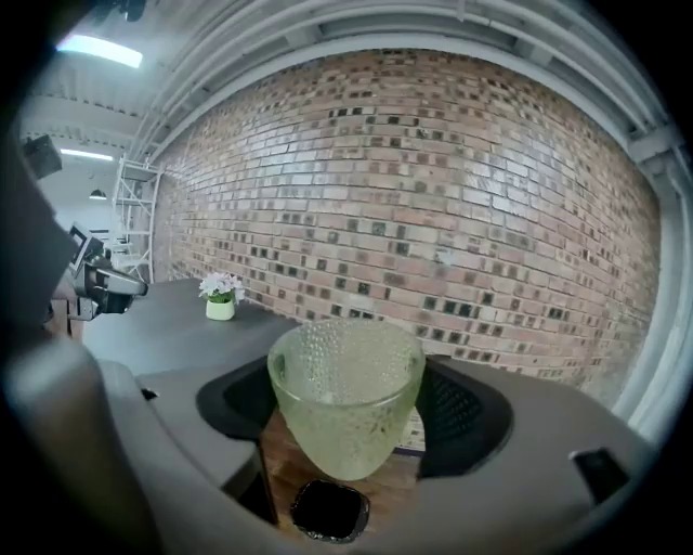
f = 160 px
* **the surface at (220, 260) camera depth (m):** 0.901
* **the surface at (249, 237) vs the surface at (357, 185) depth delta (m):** 0.192
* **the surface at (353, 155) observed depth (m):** 0.596
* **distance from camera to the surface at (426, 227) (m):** 0.553
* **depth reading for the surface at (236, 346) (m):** 0.483
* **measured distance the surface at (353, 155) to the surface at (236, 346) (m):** 0.863
